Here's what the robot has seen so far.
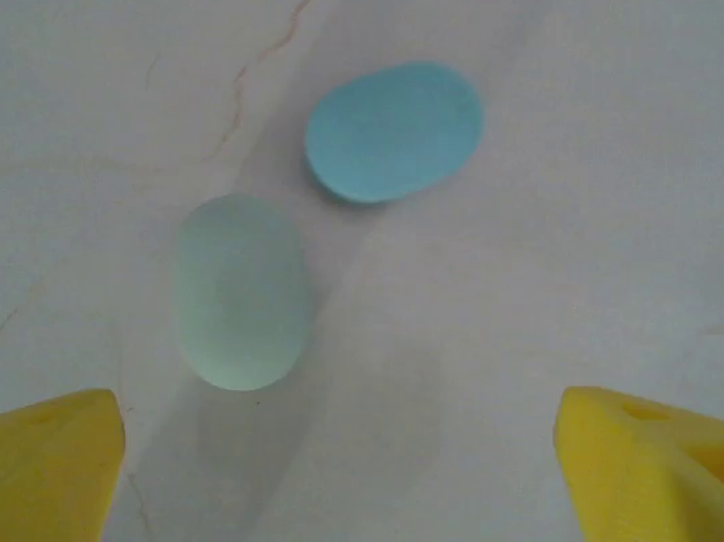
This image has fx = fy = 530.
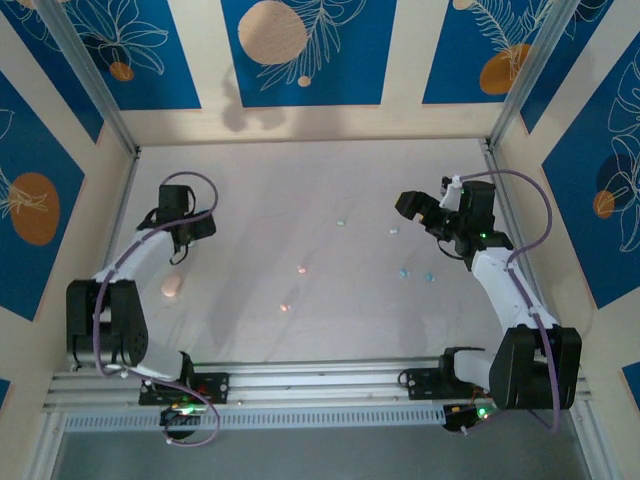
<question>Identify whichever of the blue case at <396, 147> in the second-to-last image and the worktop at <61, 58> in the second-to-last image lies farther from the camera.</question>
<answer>The worktop.</answer>
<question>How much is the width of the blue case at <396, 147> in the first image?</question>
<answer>0.041 m.</answer>
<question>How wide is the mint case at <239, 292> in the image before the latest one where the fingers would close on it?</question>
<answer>0.046 m.</answer>
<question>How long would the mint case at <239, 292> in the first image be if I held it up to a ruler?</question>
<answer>0.066 m.</answer>
